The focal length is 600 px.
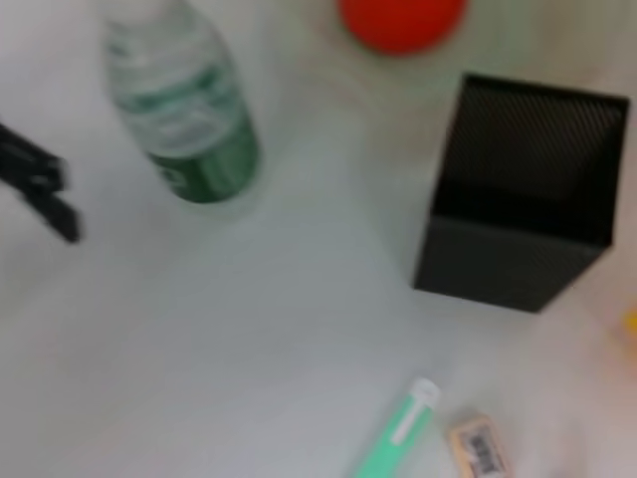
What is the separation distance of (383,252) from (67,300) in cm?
18.7

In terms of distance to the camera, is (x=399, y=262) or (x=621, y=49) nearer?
(x=399, y=262)

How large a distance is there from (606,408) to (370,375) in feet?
0.395

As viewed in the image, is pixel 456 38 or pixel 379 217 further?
pixel 456 38

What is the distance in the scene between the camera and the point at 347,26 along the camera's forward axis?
0.400 meters

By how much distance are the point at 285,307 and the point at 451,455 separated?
11.8cm

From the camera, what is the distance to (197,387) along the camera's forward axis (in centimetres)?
32.9

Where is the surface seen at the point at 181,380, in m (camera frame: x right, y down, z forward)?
(-0.079, 0.077, 0.331)

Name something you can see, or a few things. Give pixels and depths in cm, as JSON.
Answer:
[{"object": "pen holder", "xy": [523, 194], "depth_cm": 35.3}]

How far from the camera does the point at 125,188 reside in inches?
15.03

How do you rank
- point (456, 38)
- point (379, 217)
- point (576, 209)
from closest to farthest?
1. point (576, 209)
2. point (379, 217)
3. point (456, 38)

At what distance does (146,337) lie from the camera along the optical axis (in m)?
0.342

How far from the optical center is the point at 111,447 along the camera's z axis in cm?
32.0

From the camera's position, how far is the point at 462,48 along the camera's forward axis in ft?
1.327

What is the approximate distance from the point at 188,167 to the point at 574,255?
18.3 cm

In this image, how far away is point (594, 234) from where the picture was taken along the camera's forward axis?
0.843 ft

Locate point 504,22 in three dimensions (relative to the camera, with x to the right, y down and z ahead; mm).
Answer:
(120, -147, 409)

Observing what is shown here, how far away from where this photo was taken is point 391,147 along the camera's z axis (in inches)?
14.95
